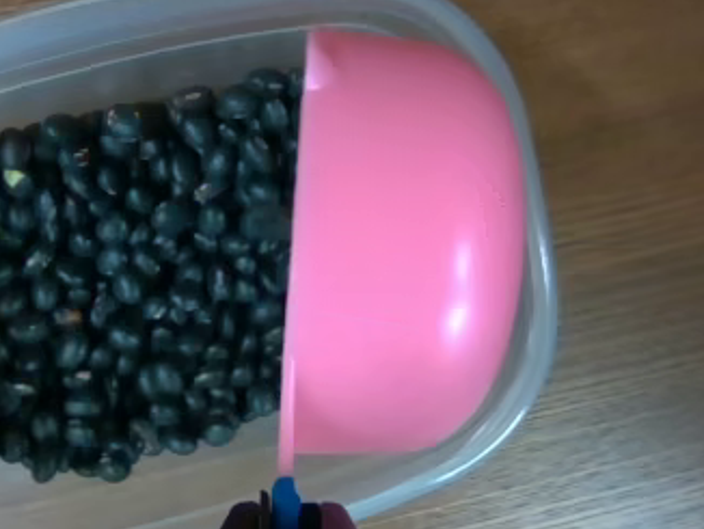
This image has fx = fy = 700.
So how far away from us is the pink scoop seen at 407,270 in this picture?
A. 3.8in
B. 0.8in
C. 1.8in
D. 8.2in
A

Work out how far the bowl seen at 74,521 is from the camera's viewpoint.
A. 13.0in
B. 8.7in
B

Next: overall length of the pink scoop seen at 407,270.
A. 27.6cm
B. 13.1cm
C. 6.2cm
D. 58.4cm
C

